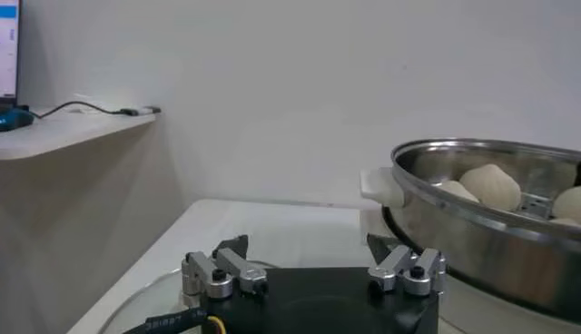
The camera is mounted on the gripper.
The point at 384,92 is at a depth of 628 mm.
The camera depth at the point at 536,231 is 208 mm.
The distance from the camera to the point at 520,240 is 215 mm.
Comparing the point at 134,67 and the point at 523,163, the smaller distance from the camera belongs to the point at 523,163.
Checking the point at 131,260 against the point at 320,212, the farther from the camera turns out to be the point at 131,260.
